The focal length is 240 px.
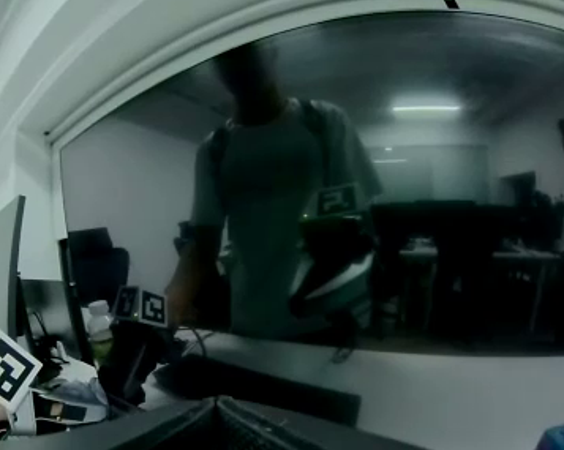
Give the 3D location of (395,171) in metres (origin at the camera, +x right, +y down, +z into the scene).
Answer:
(0.067, -0.033, 0.144)

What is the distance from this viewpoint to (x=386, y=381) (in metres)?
0.14

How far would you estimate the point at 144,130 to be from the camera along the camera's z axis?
0.610ft

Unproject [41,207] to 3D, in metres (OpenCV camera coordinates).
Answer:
(-1.211, -0.164, 0.869)

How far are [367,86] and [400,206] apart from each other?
74mm

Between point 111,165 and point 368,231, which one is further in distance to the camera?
point 111,165

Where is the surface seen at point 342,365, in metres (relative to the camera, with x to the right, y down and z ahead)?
(0.046, 0.094, 0.150)

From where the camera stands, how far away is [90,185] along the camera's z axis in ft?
0.69

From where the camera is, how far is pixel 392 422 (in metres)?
0.13

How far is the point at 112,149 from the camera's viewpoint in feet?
0.65

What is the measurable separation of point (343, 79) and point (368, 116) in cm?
2.8

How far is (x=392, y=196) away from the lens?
14.5 cm

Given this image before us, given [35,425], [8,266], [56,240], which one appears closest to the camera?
[35,425]

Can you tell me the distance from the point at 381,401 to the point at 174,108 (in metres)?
0.27

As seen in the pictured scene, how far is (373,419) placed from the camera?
0.434ft

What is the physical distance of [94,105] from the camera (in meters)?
0.81

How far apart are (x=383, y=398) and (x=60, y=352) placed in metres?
0.83

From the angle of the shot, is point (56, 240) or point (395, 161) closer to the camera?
point (395, 161)

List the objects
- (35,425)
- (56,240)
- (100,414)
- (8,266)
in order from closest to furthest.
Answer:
(35,425) → (100,414) → (8,266) → (56,240)

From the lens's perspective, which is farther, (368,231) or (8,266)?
(8,266)

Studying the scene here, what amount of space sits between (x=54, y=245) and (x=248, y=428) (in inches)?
56.79

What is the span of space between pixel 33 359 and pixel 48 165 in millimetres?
1346

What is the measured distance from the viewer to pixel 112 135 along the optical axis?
0.644 feet
